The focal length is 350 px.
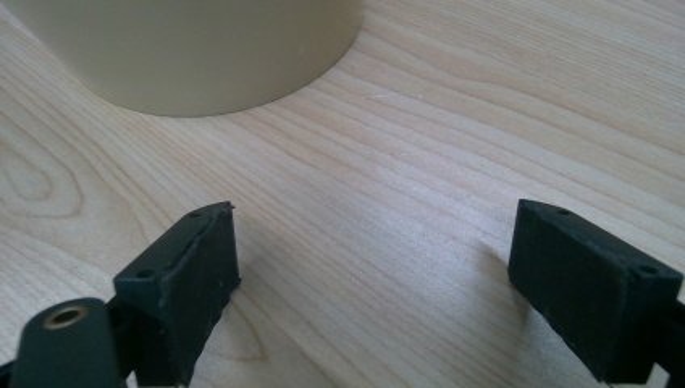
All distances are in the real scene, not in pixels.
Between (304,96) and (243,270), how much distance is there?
70 mm

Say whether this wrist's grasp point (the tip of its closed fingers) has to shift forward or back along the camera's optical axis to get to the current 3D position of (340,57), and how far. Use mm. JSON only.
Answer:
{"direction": "forward", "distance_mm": 32}

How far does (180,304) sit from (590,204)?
0.398ft

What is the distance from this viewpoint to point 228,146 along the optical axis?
0.405 ft

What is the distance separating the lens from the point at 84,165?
120 mm

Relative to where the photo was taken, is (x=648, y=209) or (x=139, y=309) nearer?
(x=139, y=309)

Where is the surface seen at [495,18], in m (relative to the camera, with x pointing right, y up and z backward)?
(0.070, 0.080, -0.158)

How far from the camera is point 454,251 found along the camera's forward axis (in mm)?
105

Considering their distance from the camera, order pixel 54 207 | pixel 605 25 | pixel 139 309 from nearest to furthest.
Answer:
pixel 139 309 → pixel 54 207 → pixel 605 25

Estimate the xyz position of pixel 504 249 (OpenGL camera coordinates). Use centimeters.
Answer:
(4.9, -1.6, -10.5)

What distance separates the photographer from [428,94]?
0.135 metres

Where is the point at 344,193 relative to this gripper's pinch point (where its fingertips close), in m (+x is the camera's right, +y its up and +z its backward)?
(-0.008, 0.009, -0.002)

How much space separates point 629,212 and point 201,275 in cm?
12.7

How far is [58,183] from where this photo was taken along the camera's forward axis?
11.6 centimetres

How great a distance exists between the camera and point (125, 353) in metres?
0.055

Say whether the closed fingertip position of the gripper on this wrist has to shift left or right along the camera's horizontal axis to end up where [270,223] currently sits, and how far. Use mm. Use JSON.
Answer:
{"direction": "left", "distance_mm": 31}

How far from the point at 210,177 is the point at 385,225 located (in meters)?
0.060

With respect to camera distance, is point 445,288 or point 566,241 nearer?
point 566,241

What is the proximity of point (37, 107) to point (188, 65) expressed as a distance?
72 millimetres

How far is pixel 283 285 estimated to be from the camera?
3.92 inches

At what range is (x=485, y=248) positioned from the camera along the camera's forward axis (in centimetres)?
10.5

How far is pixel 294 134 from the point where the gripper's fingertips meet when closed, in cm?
4.2

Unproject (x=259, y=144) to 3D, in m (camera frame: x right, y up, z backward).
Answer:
(-0.029, 0.018, -0.124)

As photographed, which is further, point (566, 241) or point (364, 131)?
point (364, 131)

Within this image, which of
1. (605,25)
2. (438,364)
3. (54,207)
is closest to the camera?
(438,364)

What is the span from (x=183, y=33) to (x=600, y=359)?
0.407 ft

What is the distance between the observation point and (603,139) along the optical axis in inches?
4.92
